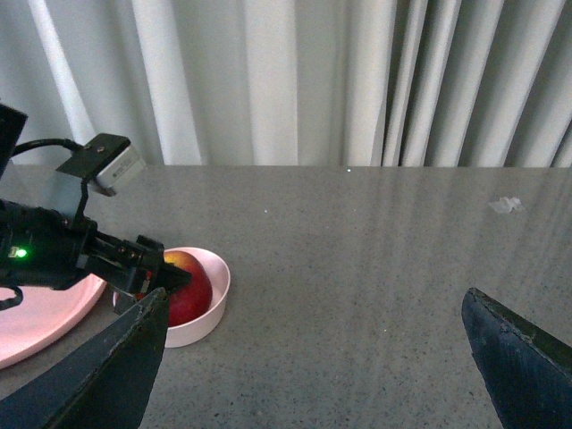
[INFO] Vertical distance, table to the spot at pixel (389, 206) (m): 0.000
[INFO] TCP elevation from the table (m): 0.230
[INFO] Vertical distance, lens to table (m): 0.304
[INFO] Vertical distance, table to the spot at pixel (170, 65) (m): 0.195
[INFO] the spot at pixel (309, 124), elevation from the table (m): 0.090
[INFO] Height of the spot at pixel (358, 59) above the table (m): 0.206
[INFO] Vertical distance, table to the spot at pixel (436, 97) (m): 0.149
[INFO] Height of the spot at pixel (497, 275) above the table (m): 0.000
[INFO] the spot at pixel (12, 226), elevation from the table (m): 0.175
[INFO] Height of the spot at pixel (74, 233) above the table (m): 0.150
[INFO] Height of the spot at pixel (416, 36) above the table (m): 0.243
